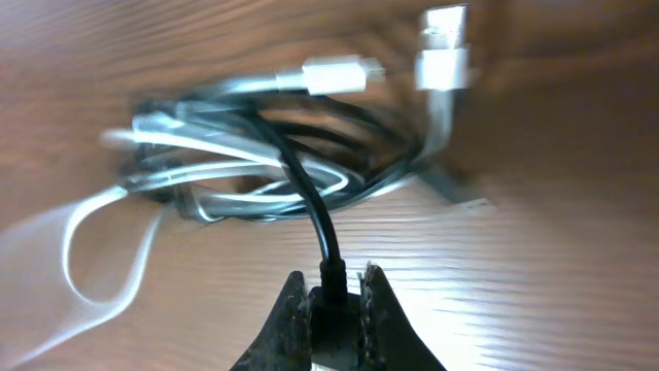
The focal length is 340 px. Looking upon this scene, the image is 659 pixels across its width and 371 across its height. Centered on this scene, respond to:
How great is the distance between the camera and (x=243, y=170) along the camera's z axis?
21.3 centimetres

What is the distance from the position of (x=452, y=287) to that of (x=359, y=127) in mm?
95

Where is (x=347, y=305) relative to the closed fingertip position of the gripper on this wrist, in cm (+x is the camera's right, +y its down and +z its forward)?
(0.5, -0.7, -1.9)

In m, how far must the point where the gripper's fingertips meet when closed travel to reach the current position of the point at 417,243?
0.091

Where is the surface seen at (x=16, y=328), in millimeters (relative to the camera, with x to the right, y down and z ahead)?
(-305, 142, 327)

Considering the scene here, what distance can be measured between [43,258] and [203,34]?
259 millimetres

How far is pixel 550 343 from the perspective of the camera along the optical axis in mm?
150

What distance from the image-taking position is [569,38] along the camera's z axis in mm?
144

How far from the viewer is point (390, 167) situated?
6.96 inches

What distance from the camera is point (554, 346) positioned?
0.489 ft

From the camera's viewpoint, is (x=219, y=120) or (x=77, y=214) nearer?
(x=219, y=120)

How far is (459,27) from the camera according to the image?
0.531ft

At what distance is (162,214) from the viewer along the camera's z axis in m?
0.245

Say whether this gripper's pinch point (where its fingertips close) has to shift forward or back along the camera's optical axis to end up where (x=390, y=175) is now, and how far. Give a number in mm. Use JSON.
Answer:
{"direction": "forward", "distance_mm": 82}

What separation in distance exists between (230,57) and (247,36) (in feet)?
0.058

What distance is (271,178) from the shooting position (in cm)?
20.4

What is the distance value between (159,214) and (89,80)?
0.135 m

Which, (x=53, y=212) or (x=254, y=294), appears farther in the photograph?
(x=53, y=212)

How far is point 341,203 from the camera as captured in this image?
18.6 cm

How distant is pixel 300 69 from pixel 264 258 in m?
0.117

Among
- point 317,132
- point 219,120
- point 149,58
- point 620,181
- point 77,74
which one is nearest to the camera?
point 620,181

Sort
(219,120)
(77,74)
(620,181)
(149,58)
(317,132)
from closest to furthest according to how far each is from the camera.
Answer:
1. (620,181)
2. (317,132)
3. (219,120)
4. (149,58)
5. (77,74)

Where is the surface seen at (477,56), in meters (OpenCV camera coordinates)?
(0.072, -0.061, 0.159)

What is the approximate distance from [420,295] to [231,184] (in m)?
0.133

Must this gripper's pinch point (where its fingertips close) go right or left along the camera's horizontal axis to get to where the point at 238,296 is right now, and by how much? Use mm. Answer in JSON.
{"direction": "left", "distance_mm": 58}

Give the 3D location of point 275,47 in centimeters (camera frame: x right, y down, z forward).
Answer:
(-3.1, -8.3, 20.4)
